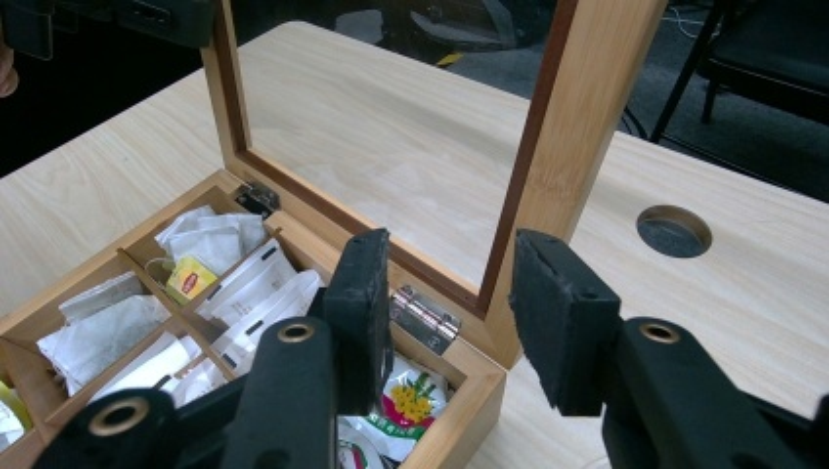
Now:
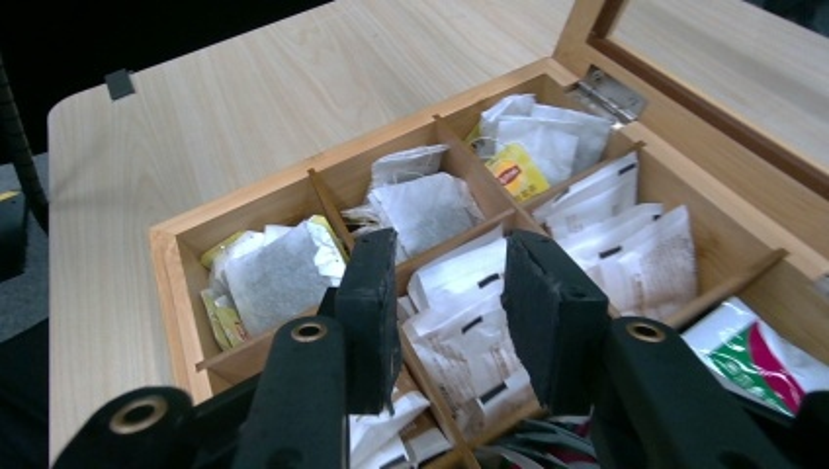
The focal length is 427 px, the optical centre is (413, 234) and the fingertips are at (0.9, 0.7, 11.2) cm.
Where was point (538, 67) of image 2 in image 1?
[211, 181]
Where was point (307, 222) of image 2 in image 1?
out of view
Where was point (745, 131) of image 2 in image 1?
[335, 211]
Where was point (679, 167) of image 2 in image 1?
[303, 242]
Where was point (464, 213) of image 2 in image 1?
[154, 326]
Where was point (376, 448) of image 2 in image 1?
out of view
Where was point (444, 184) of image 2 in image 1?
[131, 307]
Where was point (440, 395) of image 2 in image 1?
out of view
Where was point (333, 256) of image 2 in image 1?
[3, 414]
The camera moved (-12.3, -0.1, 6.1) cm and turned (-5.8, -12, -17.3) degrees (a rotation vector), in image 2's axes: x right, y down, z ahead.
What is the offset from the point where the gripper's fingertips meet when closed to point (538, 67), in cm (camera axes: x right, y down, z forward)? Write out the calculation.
In image 1: (211, 181)
Lens distortion: small
Corrected for the turn = (211, 181) rotated by (5.8, 12, 17.3) degrees = (337, 99)
Shift in x = 337 - 538 = -201 px
Pixels from centre = 337 - 413 = -76 px
Depth = (focal length × move right - pixels from centre × move ahead) / shift = (427 × (-12.3) - (-76) × 6.1) / (-201) = (-5252.1 - (-463.6)) / (-201) = -4788.5 / (-201) = 23.8 cm
Right of the camera = (x - centre x) × depth / focal length = (538 - 413) × 23.8 / 427 = 7.0 cm
Down from the camera = (y - centre y) × depth / focal length = (67 - 234) × 23.8 / 427 = -9.3 cm
From the fingertips = (right, down, depth) - fingertips = (7.0, -9.3, 23.8) - (0.9, 0.7, 11.2) = (6.1, -10.0, 12.6) cm
Between the fingers? no
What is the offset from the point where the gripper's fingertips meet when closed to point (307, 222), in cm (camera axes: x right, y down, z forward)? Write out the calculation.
In image 1: out of view, so can't triangulate
Estimated depth ≈ 18.2 cm
Right of the camera = (x - centre x) × depth / focal length = (307 - 413) × 18.2 / 427 = -4.5 cm
Down from the camera = (y - centre y) × depth / focal length = (222 - 234) × 18.2 / 427 = -0.5 cm
From the fingertips = (right, down, depth) - fingertips = (-4.5, -0.5, 18.2) - (0.9, 0.7, 11.2) = (-5.4, -1.2, 7.0) cm
Between the fingers? no
